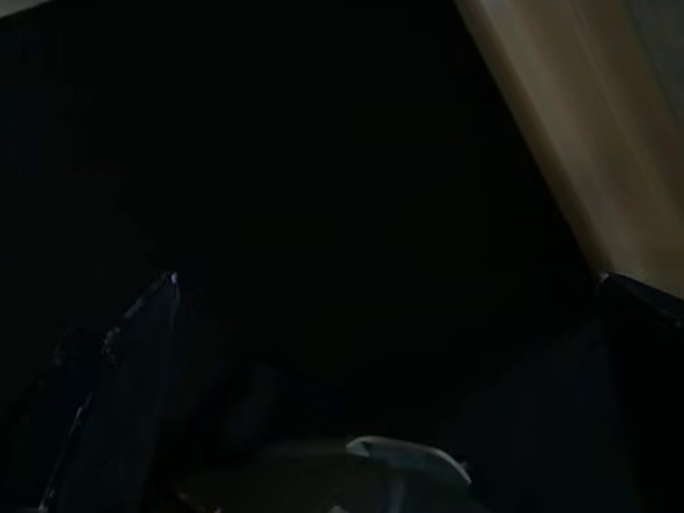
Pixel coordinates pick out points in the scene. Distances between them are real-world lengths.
Q1. What is the Euclidean distance between point column 54, row 482 and point column 496, row 14?
A1. 82.0 cm

Q2. Please identify which of point column 519, row 121 and point column 604, row 285 is nearest the camera.
A2. point column 604, row 285

Q3. How far does the camera sit from point column 529, row 72?
A3. 81.2 cm

Q4. Tell me if point column 37, row 496 is farther away than point column 540, row 35. Yes or no?
A4. no

